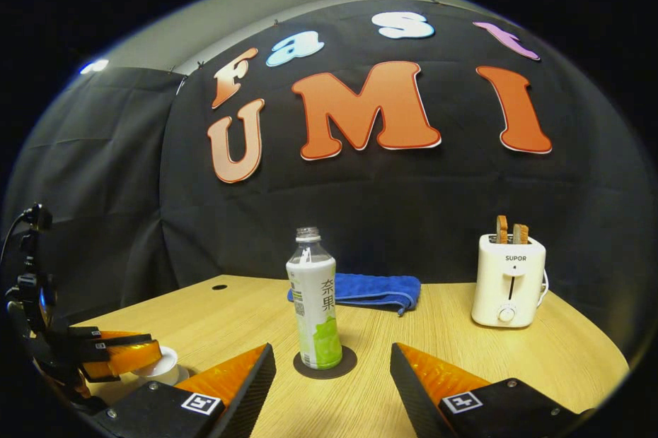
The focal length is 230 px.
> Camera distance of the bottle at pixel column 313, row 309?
The bottle at pixel column 313, row 309 sits about 24.1 cm away.
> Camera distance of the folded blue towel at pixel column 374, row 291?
The folded blue towel at pixel column 374, row 291 sits about 45.3 cm away.
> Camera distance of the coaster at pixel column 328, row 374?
The coaster at pixel column 328, row 374 sits about 25.2 cm away.
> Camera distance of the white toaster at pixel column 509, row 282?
The white toaster at pixel column 509, row 282 sits about 25.8 cm away.
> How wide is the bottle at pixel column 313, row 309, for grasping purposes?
That'd be about 4.7 cm.
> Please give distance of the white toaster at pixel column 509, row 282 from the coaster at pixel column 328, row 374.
It's about 29.6 cm.
